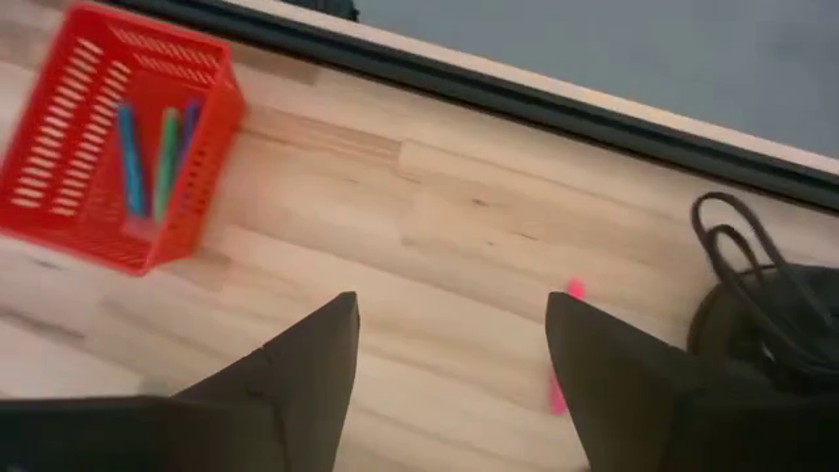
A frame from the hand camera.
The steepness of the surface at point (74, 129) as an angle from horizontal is 83°.
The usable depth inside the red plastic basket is 5.4 cm.
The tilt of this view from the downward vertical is 8°.
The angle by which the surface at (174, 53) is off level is 79°.
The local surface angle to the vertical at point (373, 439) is 90°.
